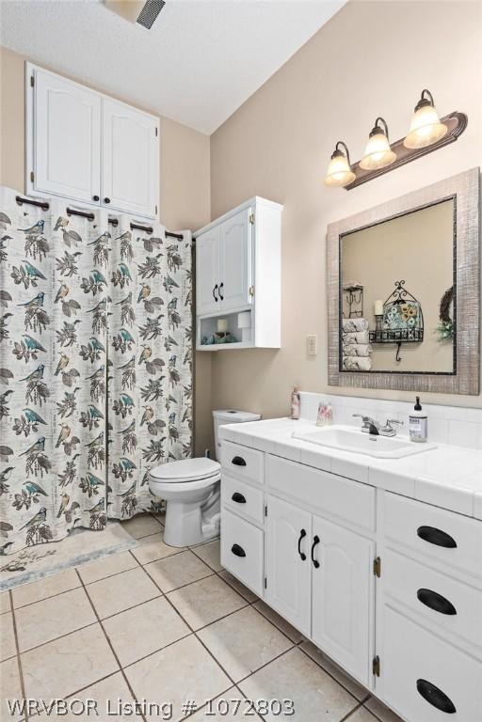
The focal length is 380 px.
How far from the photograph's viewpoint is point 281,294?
2.38 meters

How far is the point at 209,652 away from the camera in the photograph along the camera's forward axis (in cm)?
146

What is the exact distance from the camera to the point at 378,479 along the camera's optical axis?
3.76 ft

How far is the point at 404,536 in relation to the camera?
1078 millimetres

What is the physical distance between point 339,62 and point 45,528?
3.14 metres

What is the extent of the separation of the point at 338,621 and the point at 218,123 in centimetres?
332

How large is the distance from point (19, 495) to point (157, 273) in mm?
1670

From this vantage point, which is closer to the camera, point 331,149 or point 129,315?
point 331,149

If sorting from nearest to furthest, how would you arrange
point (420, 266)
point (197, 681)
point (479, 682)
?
point (479, 682)
point (197, 681)
point (420, 266)

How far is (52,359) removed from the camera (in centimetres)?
233

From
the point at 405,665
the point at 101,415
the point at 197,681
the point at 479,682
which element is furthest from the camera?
the point at 101,415

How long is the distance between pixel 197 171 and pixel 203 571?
2910mm

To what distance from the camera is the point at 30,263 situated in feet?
7.52

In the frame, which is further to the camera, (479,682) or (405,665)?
(405,665)

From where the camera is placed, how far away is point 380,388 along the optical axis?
1782 mm

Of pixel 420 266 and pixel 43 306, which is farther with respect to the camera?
pixel 43 306

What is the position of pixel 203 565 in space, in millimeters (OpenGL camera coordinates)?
(-203, -1118, -2076)

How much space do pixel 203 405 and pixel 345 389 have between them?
147 centimetres

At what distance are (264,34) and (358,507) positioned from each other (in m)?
2.56

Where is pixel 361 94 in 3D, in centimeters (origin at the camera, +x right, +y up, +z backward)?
(60, 133, -189)

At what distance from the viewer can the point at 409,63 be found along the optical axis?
1.67m

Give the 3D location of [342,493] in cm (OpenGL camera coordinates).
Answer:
(34, -44, -126)

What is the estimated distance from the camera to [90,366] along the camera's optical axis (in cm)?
248
